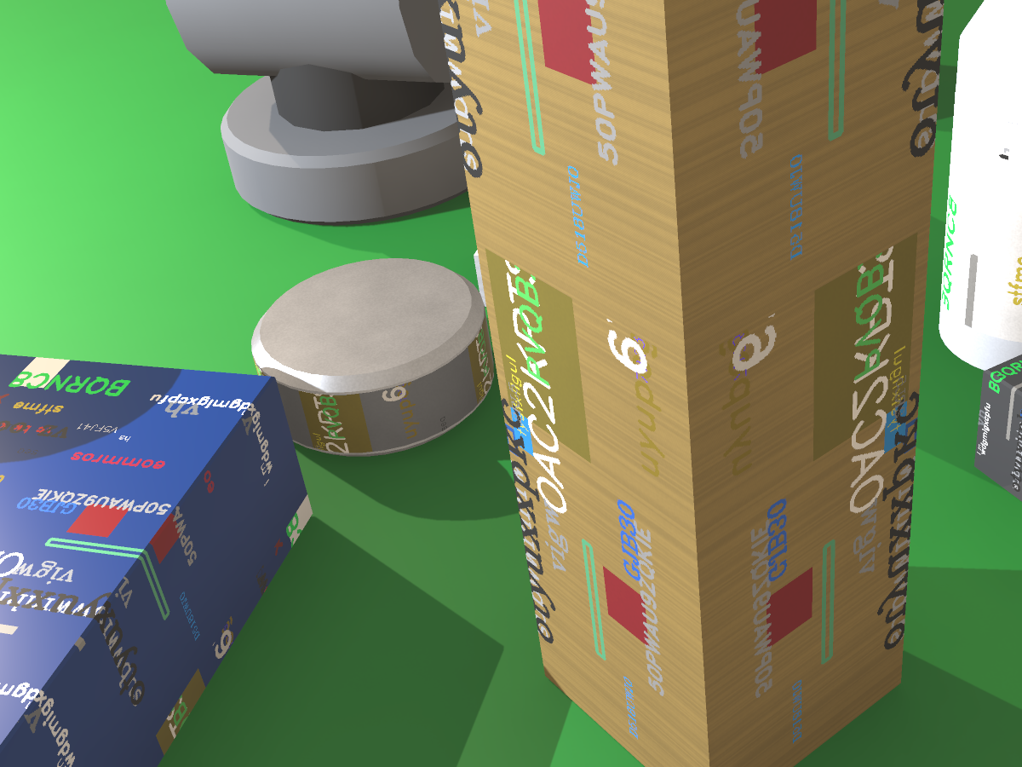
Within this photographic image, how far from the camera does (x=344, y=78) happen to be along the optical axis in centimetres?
60.2

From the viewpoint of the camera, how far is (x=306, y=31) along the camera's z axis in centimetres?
57.9

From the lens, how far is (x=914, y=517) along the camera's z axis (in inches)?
16.32

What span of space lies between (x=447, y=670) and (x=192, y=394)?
116 millimetres

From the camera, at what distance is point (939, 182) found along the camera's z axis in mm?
581

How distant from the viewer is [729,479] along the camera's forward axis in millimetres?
276

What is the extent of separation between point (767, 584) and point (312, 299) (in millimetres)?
247

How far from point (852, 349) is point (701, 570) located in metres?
0.056

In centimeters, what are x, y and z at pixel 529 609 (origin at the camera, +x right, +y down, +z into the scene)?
(0.5, 6.8, 40.3)

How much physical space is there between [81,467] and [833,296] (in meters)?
0.228

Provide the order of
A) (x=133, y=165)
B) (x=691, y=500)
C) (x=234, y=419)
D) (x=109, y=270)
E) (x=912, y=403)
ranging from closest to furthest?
1. (x=691, y=500)
2. (x=912, y=403)
3. (x=234, y=419)
4. (x=109, y=270)
5. (x=133, y=165)

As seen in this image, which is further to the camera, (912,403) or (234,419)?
(234,419)

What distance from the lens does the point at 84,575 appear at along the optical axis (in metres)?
0.352

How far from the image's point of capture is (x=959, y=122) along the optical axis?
17.21 inches

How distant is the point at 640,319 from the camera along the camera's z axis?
0.846 feet

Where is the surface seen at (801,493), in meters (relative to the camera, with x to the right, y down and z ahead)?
(0.063, 0.024, 0.294)

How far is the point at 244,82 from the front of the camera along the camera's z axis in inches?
30.51

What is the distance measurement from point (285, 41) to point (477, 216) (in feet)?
1.076

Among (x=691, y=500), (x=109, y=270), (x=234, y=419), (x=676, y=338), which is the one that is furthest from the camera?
(x=109, y=270)

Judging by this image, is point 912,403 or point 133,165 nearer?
point 912,403

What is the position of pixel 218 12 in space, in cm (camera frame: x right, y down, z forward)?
(-12.7, -16.2, 58.7)

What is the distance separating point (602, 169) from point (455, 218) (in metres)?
0.367
